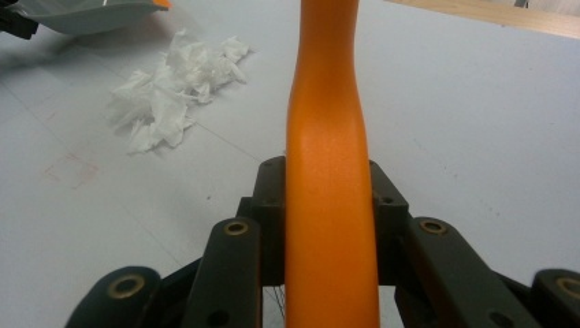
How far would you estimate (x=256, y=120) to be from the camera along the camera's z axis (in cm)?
26.7

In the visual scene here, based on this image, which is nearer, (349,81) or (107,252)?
(349,81)

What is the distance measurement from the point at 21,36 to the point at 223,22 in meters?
0.240

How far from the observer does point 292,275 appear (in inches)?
2.84

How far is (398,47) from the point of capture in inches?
12.62

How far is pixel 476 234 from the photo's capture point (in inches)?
7.17

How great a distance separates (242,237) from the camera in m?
0.068

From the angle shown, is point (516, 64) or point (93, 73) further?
point (93, 73)

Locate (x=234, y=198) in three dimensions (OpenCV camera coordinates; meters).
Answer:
(-0.040, 0.026, 0.217)

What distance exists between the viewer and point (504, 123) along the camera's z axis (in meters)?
0.236

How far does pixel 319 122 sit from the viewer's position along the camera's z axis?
8.6cm

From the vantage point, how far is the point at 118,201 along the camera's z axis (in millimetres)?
225

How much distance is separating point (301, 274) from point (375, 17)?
14.82 inches

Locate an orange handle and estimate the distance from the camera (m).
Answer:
(328, 179), 0.080 m

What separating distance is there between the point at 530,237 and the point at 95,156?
329 millimetres

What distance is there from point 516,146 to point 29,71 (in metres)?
0.523

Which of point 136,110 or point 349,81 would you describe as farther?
point 136,110

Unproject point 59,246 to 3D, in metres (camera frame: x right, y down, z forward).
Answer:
(-0.160, 0.058, 0.205)
